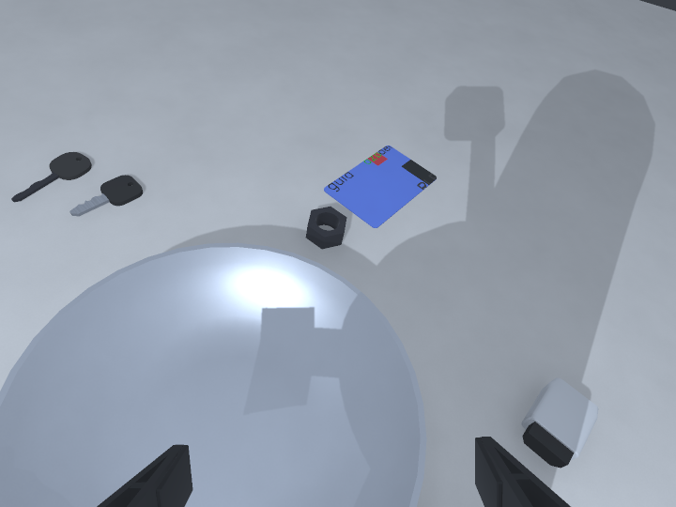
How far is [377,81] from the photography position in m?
0.46

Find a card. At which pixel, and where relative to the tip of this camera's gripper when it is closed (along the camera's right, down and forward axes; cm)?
[380,186], offset (3.6, -12.7, 20.4)

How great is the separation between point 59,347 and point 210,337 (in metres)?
0.07

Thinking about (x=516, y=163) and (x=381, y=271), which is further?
(x=516, y=163)

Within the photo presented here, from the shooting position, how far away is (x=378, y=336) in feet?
0.80

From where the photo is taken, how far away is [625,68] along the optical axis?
56.2cm

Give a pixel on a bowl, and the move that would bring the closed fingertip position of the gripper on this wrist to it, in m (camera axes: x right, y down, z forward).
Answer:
(218, 384), offset (-0.062, -0.003, 0.085)

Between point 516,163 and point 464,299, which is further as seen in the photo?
point 516,163

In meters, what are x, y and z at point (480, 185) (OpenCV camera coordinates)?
(0.120, -0.058, 0.383)

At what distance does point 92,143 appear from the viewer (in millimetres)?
345

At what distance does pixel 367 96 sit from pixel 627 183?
25.4cm

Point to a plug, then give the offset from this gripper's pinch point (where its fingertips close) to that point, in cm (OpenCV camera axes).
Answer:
(559, 423), offset (12.3, 1.9, 8.8)

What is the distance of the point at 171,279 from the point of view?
0.829 feet

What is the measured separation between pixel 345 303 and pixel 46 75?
337 mm

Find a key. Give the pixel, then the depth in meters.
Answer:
(113, 194), 0.313 meters

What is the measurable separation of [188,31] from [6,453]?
0.42 metres

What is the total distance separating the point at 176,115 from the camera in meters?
0.38

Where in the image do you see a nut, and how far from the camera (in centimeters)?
(329, 220), 32.5 centimeters

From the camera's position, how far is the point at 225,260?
0.855 ft

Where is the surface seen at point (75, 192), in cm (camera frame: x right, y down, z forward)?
(-18.2, -4.3, 31.4)

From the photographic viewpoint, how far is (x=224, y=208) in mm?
325
